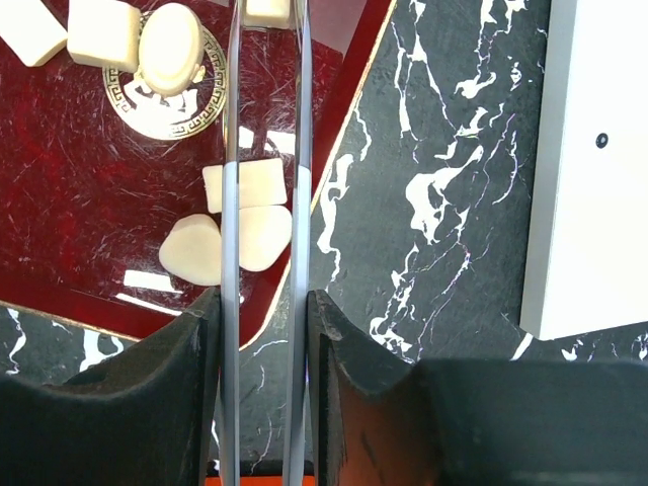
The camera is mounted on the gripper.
Along the camera's viewing axis, the spot at 572,36 is 225 mm out.
From where the picture was taken, the spot at 192,333 is about 99 mm away.
Of the spot at 26,94 and the spot at 505,140, the one nearer the lens is the spot at 26,94.
Taking depth into account, the spot at 505,140 and the spot at 48,241 are 240 mm apart.
For the spot at 376,296 versus the spot at 179,33, closer to the camera is the spot at 179,33.
From the lens, the spot at 48,241 is about 196 mm away.
